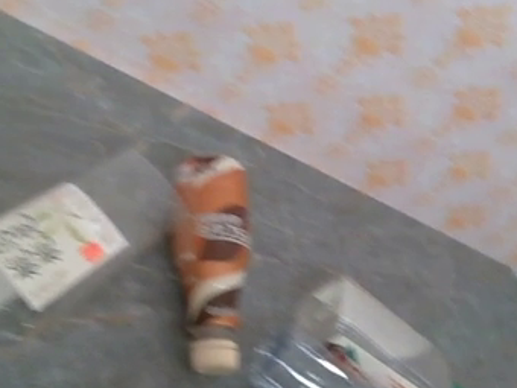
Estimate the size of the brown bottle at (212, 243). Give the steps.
True span ≈ 16.3 cm
Endpoints: (212, 157), (212, 373)
Span in the image = 373 - 157 = 216 px
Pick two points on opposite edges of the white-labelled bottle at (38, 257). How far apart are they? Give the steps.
True span ≈ 6.7 cm
Endpoints: (12, 209), (66, 307)
Span in the image = sqrt((66 - 12)^2 + (307 - 209)^2) = 112 px
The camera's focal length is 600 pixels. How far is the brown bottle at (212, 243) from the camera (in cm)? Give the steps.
Depth = focal length * true span / span in the image = 600 * 16.3 / 216 = 45.3 cm
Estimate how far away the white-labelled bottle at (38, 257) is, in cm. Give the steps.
Depth = focal length * true span / span in the image = 600 * 6.7 / 112 = 35.9 cm
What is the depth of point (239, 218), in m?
0.454
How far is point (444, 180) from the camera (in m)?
0.696
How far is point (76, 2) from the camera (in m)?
0.511
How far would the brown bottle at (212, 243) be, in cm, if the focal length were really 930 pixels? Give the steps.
Depth = focal length * true span / span in the image = 930 * 16.3 / 216 = 70.2 cm
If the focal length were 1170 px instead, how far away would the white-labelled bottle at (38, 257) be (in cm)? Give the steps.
Depth = focal length * true span / span in the image = 1170 * 6.7 / 112 = 70.0 cm
